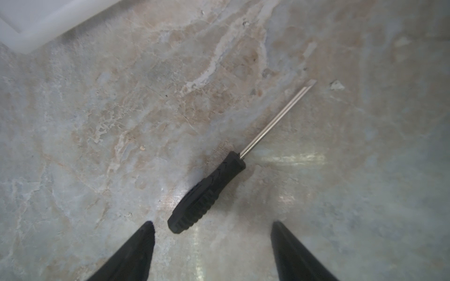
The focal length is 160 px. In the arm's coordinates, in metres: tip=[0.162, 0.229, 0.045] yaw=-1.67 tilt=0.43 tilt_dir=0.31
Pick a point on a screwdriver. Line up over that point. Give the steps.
Screwdriver: at (206, 192)
Going straight down, the gripper lands at: (227, 204)
Error right in the picture ≈ -0.013 m
Error up in the picture ≈ 0.014 m
Picture right, in the arm's axes = (cos(yaw), sin(yaw)) = (cos(-1.67), sin(-1.67)) = (-0.099, -0.995)
Picture up, in the arm's axes = (-sin(yaw), cos(yaw)) = (0.995, -0.099)
Move = error right × picture right + error up × picture up = -0.013 × (-0.099, -0.995) + 0.014 × (0.995, -0.099) = (0.015, 0.012) m
Goal = tip + move = (0.162, 0.229) + (0.015, 0.012) = (0.177, 0.241) m
Length of the move = √(0.015² + 0.012²) = 0.019 m
Already lined up (within 0.02 m)? 0.019 < 0.02, so yes
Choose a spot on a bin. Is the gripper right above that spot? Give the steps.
Bin: at (36, 26)
Going straight down, the gripper lands at: (227, 204)
Error right in the picture ≈ -0.128 m
Error up in the picture ≈ 0.121 m
Picture right, in the arm's axes = (cos(yaw), sin(yaw)) = (cos(-1.67), sin(-1.67)) = (-0.099, -0.995)
Picture up, in the arm's axes = (-sin(yaw), cos(yaw)) = (0.995, -0.099)
Move = error right × picture right + error up × picture up = -0.128 × (-0.099, -0.995) + 0.121 × (0.995, -0.099) = (0.133, 0.115) m
Goal = tip + move = (0.162, 0.229) + (0.133, 0.115) = (0.295, 0.344) m
Length of the move = √(0.133² + 0.115²) = 0.176 m
Lined up (within 0.02 m)? 0.176 ≥ 0.02, so no
